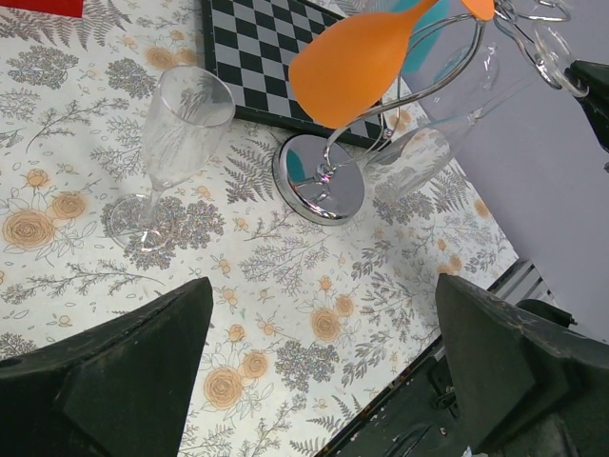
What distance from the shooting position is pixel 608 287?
2.353 feet

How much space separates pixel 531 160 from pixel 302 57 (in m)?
0.571

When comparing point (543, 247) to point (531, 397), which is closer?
point (531, 397)

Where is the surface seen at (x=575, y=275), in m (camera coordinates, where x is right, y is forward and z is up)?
(0.524, 0.753, -0.091)

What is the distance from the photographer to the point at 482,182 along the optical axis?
2.697ft

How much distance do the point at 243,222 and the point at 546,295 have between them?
634 mm

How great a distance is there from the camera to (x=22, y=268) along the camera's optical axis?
14.91 inches

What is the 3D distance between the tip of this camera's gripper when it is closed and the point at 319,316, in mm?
368

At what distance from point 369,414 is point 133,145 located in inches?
16.64

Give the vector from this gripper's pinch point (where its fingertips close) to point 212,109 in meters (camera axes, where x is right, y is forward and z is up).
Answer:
(-0.075, 0.156, 0.107)

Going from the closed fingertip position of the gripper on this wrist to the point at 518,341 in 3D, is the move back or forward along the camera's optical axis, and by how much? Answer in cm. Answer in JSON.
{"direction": "back", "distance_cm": 6.7}

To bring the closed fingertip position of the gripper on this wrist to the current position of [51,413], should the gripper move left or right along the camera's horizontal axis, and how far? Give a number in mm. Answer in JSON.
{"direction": "left", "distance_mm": 47}

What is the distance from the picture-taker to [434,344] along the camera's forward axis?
1.914ft

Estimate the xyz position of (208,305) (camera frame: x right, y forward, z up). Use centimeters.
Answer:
(-3.4, 14.7, -2.7)

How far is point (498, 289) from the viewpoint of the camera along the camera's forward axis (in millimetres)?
716

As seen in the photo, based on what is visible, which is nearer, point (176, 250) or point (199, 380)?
point (199, 380)

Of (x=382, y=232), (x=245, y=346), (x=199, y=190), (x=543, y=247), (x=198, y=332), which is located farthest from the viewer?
(x=543, y=247)

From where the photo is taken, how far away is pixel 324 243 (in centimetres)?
56.1

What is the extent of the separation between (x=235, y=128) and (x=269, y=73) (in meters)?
0.112

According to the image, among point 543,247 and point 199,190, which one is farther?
point 543,247

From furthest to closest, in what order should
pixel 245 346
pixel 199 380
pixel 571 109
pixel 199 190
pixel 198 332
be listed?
1. pixel 571 109
2. pixel 199 190
3. pixel 245 346
4. pixel 199 380
5. pixel 198 332

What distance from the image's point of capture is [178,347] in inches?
4.60

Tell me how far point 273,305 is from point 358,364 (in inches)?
5.19

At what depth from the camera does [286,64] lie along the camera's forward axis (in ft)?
2.126

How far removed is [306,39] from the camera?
2.318ft

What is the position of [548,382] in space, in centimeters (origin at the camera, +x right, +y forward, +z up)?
(4.4, 7.0, -2.8)

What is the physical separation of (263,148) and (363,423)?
38.1 centimetres
